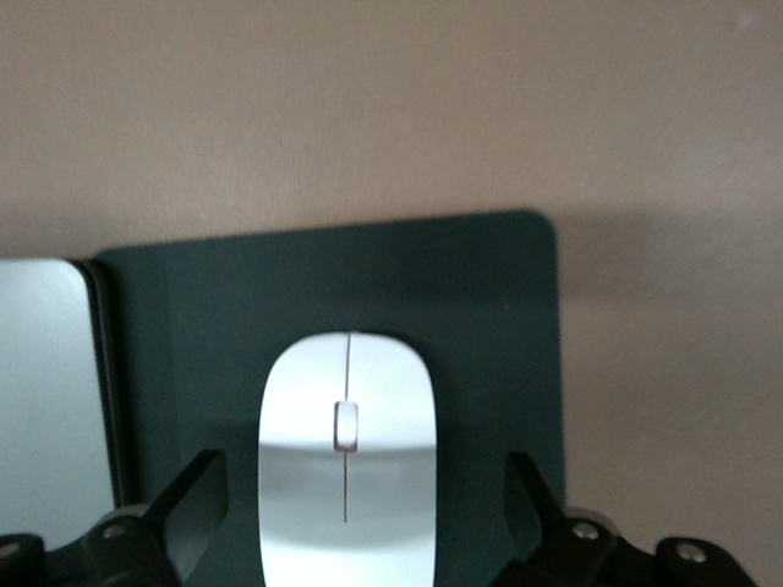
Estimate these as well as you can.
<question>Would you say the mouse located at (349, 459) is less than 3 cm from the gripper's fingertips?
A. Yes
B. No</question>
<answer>A</answer>
